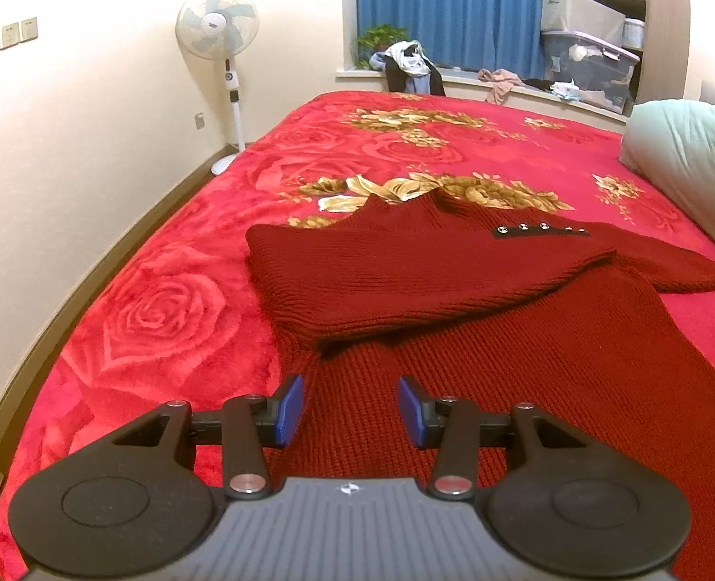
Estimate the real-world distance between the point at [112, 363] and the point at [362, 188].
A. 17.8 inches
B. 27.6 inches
A

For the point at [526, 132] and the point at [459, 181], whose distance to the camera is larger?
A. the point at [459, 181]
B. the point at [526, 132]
B

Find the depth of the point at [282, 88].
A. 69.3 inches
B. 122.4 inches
A

